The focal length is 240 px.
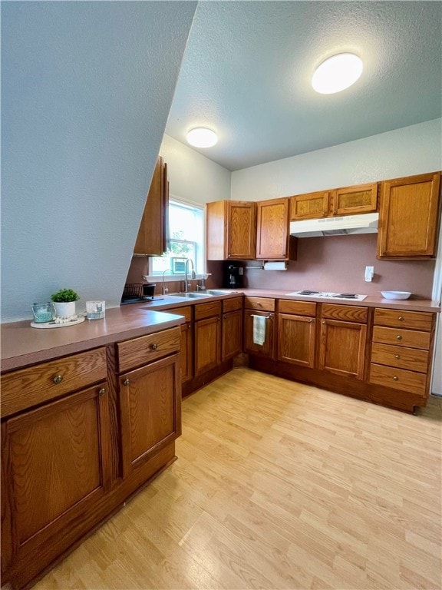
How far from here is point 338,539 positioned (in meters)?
1.10

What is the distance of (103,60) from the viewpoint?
98 cm

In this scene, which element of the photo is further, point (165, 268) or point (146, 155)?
point (165, 268)

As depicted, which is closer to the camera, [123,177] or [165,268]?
[123,177]

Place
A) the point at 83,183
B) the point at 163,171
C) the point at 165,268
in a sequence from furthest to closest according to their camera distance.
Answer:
1. the point at 165,268
2. the point at 163,171
3. the point at 83,183

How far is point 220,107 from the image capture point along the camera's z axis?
6.84 ft

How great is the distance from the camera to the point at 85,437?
1039mm

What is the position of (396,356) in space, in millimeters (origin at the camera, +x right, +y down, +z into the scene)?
(1551, 547, 2084)

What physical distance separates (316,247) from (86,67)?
8.88 ft

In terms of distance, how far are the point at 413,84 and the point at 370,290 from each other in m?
1.80

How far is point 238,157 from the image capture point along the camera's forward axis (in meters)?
3.11

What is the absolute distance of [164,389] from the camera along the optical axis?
4.57ft

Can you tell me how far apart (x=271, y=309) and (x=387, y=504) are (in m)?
1.77

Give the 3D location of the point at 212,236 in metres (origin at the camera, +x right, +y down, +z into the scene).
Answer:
(-0.12, -0.79, 3.17)

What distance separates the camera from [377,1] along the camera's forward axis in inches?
49.6

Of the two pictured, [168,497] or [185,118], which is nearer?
[168,497]

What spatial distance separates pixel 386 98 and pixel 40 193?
2.67 metres

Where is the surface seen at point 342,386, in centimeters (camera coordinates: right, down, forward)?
(125, 93, 242)

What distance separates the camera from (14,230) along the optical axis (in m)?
1.14

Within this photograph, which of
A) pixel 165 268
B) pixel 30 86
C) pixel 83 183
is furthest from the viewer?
pixel 165 268

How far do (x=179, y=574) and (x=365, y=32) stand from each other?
2.94m

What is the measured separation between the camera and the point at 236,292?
114 inches

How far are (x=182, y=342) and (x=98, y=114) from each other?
64.8 inches
